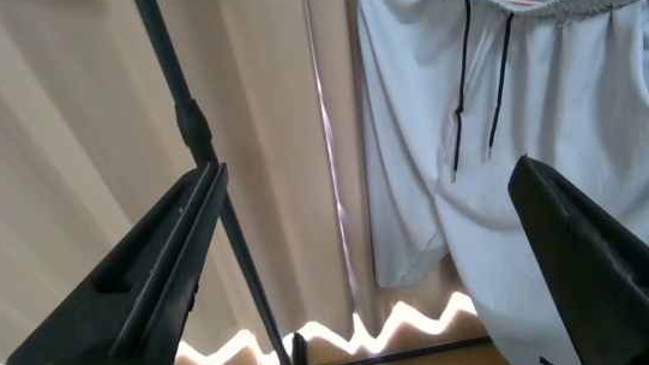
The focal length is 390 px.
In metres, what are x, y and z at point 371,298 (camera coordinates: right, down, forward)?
(0.111, 0.275, 0.911)

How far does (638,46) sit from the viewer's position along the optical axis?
304 mm

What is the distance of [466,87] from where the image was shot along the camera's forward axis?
45.5 cm

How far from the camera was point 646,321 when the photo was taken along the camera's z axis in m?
0.09

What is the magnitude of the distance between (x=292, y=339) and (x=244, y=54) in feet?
2.49

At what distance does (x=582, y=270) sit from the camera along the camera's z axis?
0.373 ft

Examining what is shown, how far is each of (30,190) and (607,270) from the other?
0.82 metres

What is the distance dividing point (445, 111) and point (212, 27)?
0.33 m

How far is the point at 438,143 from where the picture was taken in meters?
0.53

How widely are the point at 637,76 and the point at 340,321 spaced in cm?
85.5

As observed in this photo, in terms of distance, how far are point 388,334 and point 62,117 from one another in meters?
0.86

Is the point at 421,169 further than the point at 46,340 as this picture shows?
Yes

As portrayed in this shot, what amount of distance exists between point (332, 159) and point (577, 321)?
1.816 feet

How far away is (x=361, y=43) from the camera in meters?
0.53

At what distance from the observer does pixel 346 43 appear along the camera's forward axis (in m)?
0.52

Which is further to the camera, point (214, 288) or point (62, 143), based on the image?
point (214, 288)

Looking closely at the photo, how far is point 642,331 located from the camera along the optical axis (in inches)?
3.59

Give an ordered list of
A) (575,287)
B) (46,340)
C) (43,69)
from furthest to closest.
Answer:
(43,69)
(575,287)
(46,340)

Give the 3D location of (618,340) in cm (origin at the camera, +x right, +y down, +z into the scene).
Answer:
(7.9, 4.3, 10.0)

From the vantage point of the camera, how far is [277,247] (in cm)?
82.8

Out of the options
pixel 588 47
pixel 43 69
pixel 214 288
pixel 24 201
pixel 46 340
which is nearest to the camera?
pixel 46 340

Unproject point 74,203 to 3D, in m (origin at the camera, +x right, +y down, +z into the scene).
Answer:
(-0.452, 0.038, 0.713)

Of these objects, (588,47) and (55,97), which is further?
(55,97)
